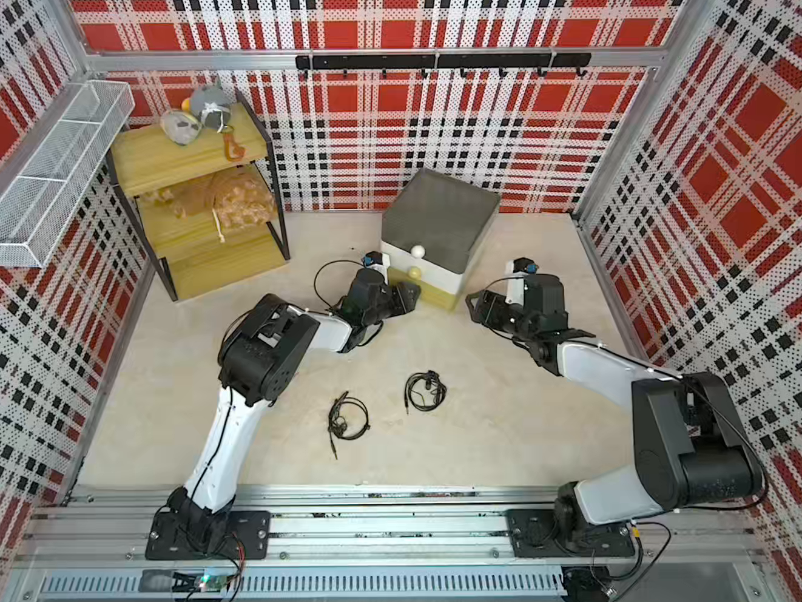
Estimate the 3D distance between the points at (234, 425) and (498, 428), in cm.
52.7
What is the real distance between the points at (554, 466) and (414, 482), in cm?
26.6
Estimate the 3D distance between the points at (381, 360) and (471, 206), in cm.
38.7
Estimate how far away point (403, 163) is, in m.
1.18
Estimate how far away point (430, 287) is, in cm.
99.5
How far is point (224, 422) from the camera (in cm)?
61.2
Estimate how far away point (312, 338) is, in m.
0.62
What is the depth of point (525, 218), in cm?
125.7
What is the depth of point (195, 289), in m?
1.08
